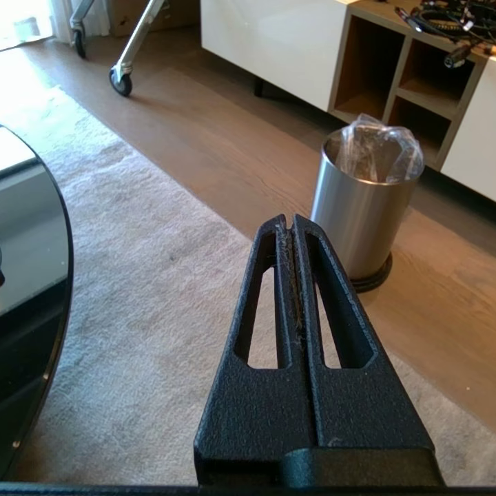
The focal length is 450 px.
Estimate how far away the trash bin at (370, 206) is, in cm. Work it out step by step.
True size ≈ 18.1 cm
Edges: (316, 188), (402, 217)
Apparent size = √((402 - 316)² + (217 - 188)²) = 91 px
Depth = focal length · true size / apparent size = 450 · 18.1 / 91 = 89.5 cm
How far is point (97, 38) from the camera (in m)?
1.91
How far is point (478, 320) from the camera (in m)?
1.00
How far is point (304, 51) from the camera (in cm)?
130.6
